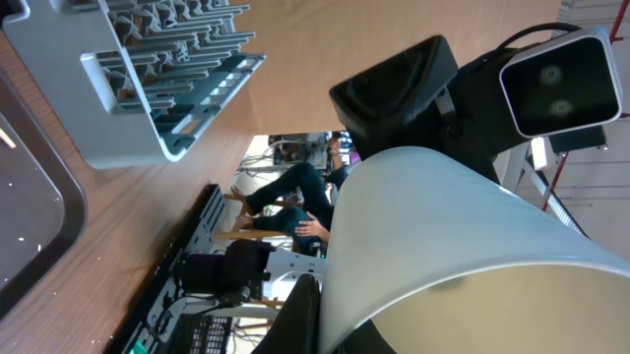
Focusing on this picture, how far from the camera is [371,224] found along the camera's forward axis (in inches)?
3.47

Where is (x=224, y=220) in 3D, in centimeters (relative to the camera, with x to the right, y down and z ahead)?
(-19.7, 9.1, 68.1)

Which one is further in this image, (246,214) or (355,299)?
(246,214)

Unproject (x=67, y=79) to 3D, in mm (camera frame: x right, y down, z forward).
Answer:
(-244, -96, 308)

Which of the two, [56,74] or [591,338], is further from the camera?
[56,74]

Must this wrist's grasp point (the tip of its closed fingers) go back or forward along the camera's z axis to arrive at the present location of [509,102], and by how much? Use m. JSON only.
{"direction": "forward", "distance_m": 0.074}

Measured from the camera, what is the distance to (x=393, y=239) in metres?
0.08

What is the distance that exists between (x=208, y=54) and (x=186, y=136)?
21.3cm

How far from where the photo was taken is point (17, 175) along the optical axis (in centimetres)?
28.9

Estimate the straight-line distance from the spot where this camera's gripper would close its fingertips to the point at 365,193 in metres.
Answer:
0.04

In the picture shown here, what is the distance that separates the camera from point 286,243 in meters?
1.93

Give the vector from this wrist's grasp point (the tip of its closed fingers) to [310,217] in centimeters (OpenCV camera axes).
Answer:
(-4.3, 21.4, 189.5)

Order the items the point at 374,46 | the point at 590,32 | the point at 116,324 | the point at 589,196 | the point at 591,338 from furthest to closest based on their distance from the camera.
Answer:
1. the point at 589,196
2. the point at 374,46
3. the point at 116,324
4. the point at 590,32
5. the point at 591,338

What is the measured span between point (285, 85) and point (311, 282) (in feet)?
2.74

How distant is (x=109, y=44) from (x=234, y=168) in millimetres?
512

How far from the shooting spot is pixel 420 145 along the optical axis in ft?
0.63

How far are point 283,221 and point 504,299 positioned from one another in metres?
1.90

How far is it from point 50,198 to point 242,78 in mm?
360

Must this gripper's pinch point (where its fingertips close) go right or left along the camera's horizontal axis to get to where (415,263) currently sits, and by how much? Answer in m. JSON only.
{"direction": "right", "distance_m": 0.021}

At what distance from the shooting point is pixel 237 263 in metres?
0.47

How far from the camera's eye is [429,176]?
0.10m

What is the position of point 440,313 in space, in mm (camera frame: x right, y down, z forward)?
(48, 53, 124)

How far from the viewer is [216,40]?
0.62 metres

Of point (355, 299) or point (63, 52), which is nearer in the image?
point (355, 299)

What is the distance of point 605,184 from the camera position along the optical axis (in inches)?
115.55

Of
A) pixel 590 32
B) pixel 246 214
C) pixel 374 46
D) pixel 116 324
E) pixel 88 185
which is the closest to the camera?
pixel 590 32

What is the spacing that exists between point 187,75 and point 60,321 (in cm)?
33.7
